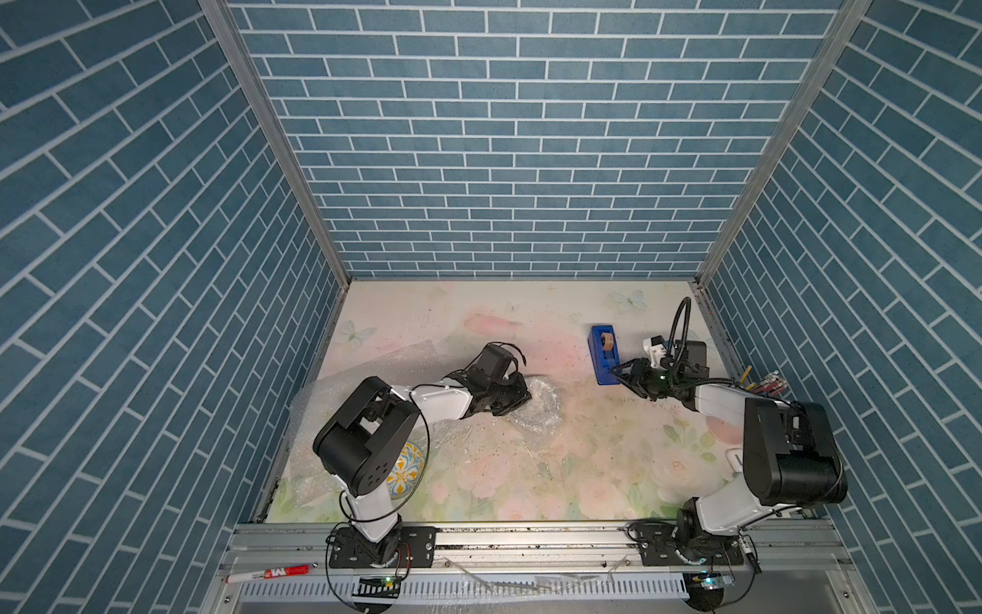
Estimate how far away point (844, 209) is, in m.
0.75
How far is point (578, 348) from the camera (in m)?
1.07
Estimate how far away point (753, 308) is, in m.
1.03
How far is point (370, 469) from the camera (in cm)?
46.4
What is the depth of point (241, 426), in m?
0.79
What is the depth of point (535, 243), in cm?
116.6
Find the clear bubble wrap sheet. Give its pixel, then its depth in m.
(307, 489), 0.824 m
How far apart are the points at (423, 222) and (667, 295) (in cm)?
79.8
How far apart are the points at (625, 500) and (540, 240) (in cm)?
73.0
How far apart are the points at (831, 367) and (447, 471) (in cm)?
84.8
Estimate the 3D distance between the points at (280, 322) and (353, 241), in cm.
35.0
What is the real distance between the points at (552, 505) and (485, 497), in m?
0.15
